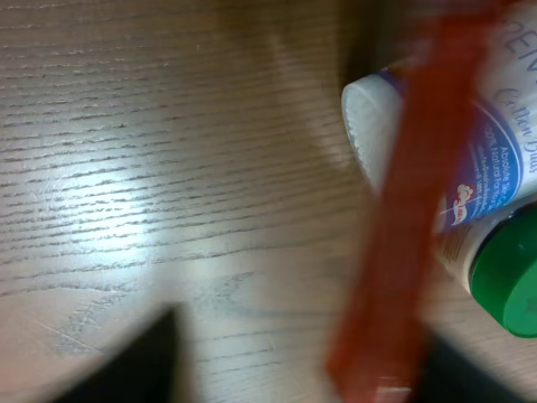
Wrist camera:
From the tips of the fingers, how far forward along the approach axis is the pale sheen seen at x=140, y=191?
3.8 inches ahead.
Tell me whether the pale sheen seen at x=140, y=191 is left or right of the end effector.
Left!
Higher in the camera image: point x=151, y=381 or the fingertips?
In the camera image, the fingertips appear higher than point x=151, y=381.
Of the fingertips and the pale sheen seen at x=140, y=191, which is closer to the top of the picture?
The pale sheen seen at x=140, y=191 is closer to the top edge than the fingertips.
